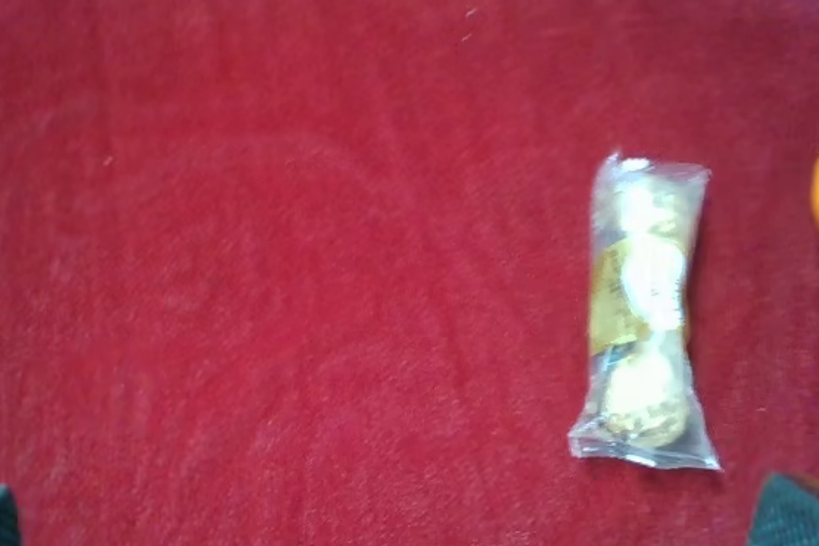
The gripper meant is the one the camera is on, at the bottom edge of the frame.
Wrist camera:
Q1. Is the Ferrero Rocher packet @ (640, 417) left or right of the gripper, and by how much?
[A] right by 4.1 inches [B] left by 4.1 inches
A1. A

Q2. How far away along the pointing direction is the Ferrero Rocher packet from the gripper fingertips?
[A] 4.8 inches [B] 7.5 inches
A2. B

